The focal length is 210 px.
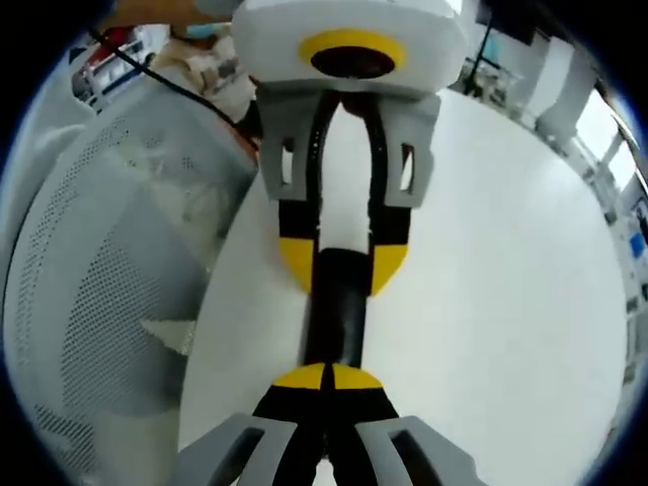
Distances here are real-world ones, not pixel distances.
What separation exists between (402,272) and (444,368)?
0.294ft

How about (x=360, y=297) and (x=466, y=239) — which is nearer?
(x=360, y=297)

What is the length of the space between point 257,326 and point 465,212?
0.772 feet

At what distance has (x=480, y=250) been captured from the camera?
0.179m

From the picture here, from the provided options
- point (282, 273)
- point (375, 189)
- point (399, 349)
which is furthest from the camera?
point (282, 273)

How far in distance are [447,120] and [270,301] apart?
40.7cm

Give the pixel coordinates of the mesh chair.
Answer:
(91, 304)

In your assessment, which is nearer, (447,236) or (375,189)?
(375,189)

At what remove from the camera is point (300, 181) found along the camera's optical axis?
4.17 inches

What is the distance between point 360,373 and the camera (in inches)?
3.62

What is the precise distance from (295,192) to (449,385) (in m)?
0.183

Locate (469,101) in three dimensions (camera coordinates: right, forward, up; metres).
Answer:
(0.383, 0.354, 0.416)

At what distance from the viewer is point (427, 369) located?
0.138 meters

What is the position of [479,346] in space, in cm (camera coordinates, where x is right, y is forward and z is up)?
(13.7, 14.2, -7.9)

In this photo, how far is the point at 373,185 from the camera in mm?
112

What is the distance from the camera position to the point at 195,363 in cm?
13.5

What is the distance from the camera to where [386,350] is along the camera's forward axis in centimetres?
14.5

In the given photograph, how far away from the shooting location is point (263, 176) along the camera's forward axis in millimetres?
106
